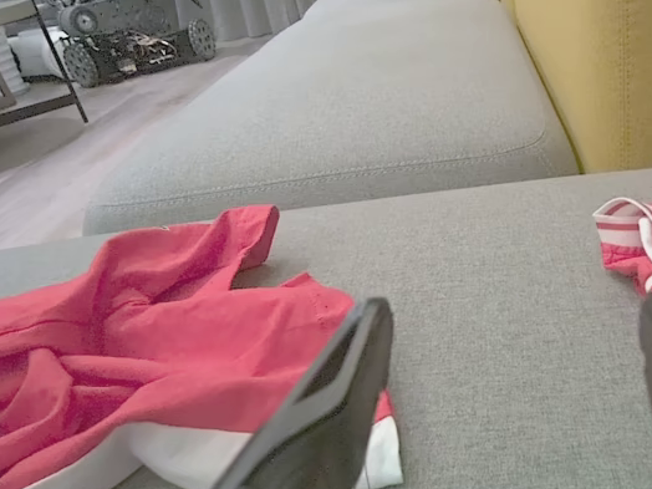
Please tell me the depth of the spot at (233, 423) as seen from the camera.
About 25.9 cm

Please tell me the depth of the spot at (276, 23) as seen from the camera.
About 381.5 cm

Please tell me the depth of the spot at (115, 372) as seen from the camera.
About 30.9 cm

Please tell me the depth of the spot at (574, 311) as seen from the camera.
About 28.7 cm

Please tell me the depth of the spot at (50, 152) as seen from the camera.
About 239.1 cm

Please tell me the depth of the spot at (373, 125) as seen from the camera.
About 71.9 cm

